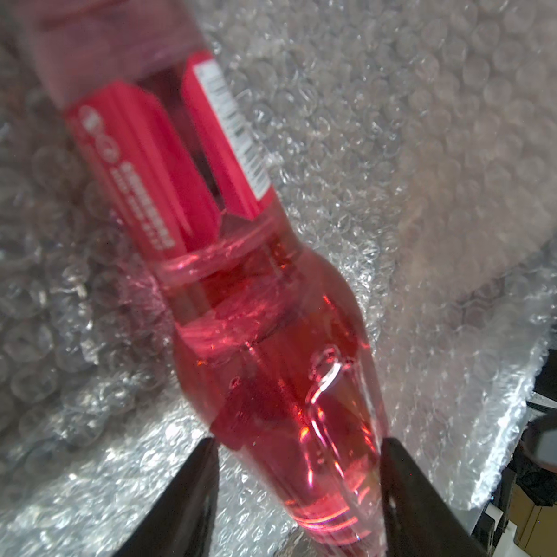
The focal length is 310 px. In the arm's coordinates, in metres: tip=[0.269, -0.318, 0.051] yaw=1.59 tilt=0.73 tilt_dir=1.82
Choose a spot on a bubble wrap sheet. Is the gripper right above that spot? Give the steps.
Bubble wrap sheet: at (367, 105)
Where the gripper would land: (233, 391)
Error right in the image ≈ 0.071 m
Error up in the image ≈ 0.102 m
Image right, in the arm's axes = (cos(yaw), sin(yaw)) = (cos(1.59), sin(1.59)) = (-0.019, 1.000)
Image up, in the arm's axes = (-sin(yaw), cos(yaw)) = (-1.000, -0.019)
Move = error right × image right + error up × image up = 0.071 × (-0.019, 1.000) + 0.102 × (-1.000, -0.019) = (-0.103, 0.069) m
Goal = tip + move = (0.269, -0.318) + (-0.103, 0.069) = (0.166, -0.249) m
Length of the move = √((-0.103)² + 0.069²) = 0.124 m
Lined up (within 0.02 m)? 0.124 ≥ 0.02, so no
